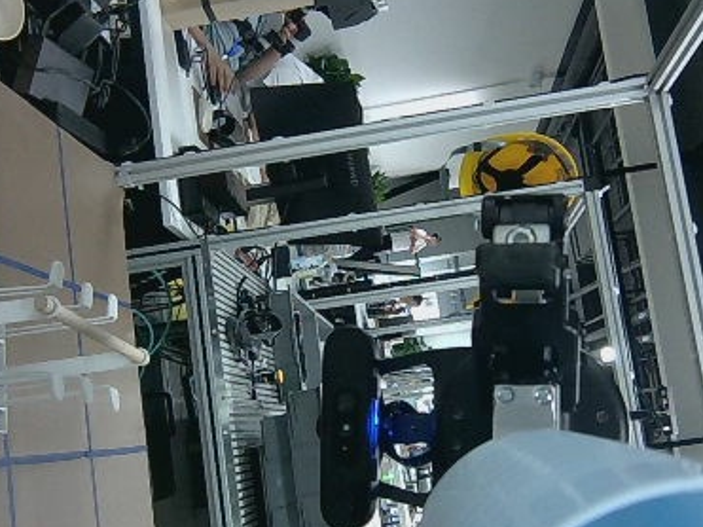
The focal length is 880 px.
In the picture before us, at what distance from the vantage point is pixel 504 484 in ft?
0.53

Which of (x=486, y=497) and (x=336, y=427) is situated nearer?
(x=486, y=497)

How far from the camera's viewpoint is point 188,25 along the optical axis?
7.908 feet

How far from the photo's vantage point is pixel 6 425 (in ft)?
3.25

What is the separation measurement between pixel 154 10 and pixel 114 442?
1347mm

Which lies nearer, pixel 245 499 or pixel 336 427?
pixel 336 427

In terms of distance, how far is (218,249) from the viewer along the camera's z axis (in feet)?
7.02

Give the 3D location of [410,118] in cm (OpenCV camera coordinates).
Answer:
(9.7, -23.8, 146.8)

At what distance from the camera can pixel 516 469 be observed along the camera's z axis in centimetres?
16.7

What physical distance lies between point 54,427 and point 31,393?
0.242ft

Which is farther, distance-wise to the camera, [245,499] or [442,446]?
[245,499]

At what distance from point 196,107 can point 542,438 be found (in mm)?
2439

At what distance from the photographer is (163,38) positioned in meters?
2.34

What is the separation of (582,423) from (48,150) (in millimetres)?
1086

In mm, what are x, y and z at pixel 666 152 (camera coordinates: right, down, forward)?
(509, -178, 1436)

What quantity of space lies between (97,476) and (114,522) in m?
0.08

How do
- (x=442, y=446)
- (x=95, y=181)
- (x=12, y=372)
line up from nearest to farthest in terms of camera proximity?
1. (x=442, y=446)
2. (x=12, y=372)
3. (x=95, y=181)

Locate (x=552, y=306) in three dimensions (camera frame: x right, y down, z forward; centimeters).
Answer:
(6.1, 1.3, 26.7)

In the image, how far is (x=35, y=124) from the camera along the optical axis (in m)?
1.22

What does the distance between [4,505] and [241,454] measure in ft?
3.80

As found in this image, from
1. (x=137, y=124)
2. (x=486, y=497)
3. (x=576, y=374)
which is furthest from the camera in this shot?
(x=137, y=124)

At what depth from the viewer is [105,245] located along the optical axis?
141.2cm

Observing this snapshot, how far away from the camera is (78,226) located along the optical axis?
131.6 centimetres
